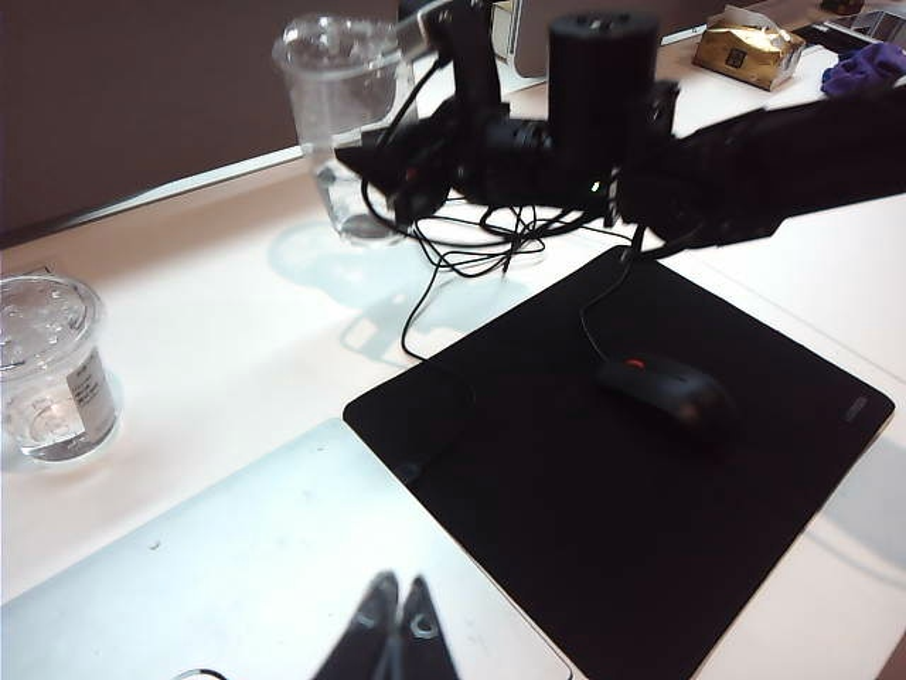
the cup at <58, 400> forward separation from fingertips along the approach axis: 10.2 in
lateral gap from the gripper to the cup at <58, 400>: left: 9.5 in
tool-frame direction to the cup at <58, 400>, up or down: down
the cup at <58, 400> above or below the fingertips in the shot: above
